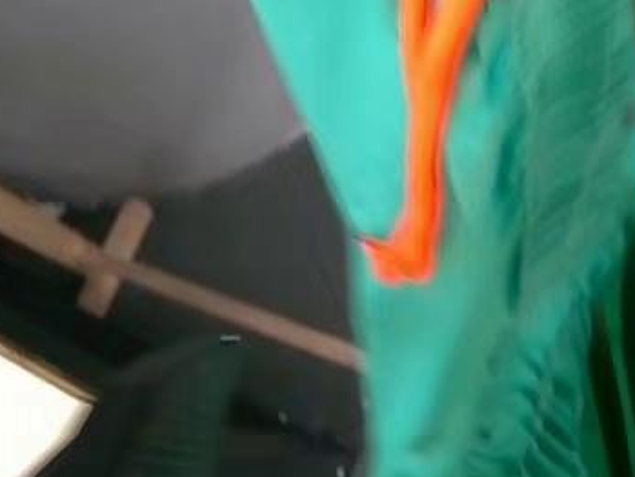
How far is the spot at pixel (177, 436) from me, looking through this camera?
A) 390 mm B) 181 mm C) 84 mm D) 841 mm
C) 84 mm
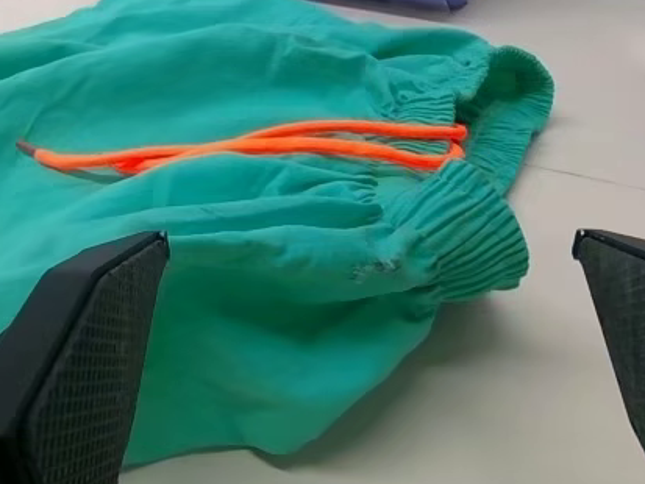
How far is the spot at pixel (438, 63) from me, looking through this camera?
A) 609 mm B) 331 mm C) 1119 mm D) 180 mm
B) 331 mm
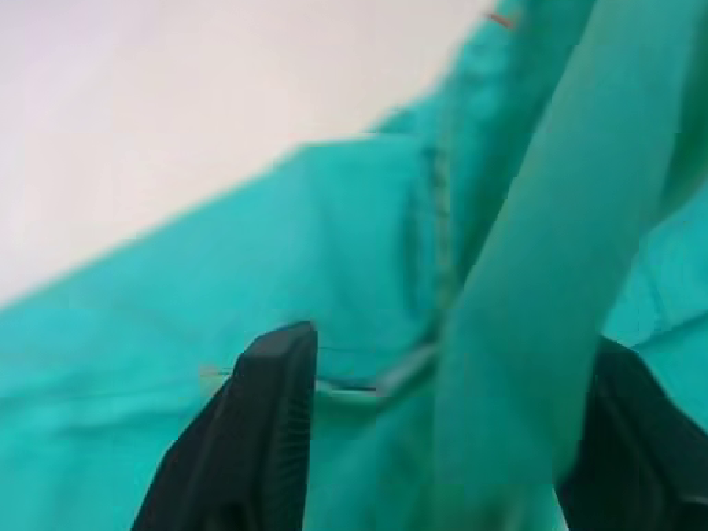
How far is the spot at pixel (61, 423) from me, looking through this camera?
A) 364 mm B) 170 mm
B) 170 mm
